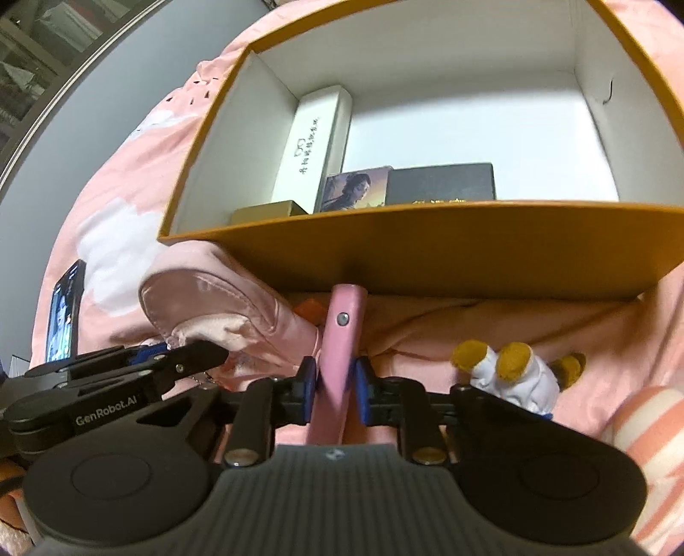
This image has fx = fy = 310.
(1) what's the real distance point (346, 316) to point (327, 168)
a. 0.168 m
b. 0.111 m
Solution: a
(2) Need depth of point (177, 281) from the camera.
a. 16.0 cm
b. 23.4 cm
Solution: a
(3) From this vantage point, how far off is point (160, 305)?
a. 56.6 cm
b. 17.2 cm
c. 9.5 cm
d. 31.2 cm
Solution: b
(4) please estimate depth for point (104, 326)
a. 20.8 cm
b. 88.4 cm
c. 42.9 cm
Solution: a
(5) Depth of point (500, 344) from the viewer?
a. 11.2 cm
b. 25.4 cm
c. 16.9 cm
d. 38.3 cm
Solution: c
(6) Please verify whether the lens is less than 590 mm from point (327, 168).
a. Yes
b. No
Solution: a
